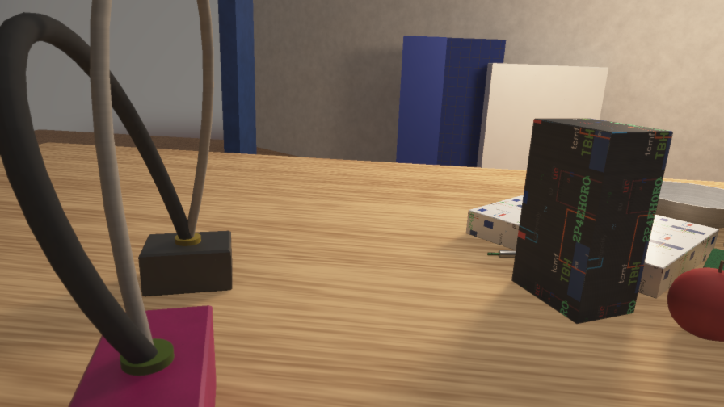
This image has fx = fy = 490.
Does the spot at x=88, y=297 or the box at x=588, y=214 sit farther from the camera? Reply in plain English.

Depth comparison of the spot at x=88, y=297 and the box at x=588, y=214: the farther is the box at x=588, y=214.

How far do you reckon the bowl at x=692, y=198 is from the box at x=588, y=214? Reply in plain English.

The 3D distance between the bowl at x=692, y=198 and the box at x=588, y=214 comes to 51.1 centimetres.

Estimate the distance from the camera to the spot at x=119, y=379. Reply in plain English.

In this image, the depth of the spot at x=119, y=379 is roughly 23.5 centimetres.

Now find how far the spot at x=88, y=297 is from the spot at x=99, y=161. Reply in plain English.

The distance of the spot at x=99, y=161 from the spot at x=88, y=297 is about 7.1 centimetres.

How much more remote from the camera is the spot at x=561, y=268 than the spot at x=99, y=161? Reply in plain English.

With the spot at x=99, y=161 set to zero depth, the spot at x=561, y=268 sits at 19.7 centimetres.

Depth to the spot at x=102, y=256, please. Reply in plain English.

The spot at x=102, y=256 lies at roughly 52.3 centimetres from the camera.

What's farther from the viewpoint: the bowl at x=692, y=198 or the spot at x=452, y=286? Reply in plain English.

Out of the bowl at x=692, y=198 and the spot at x=452, y=286, the one further from the camera is the bowl at x=692, y=198.

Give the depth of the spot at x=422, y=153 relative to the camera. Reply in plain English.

In this image, the depth of the spot at x=422, y=153 is roughly 224.1 centimetres.

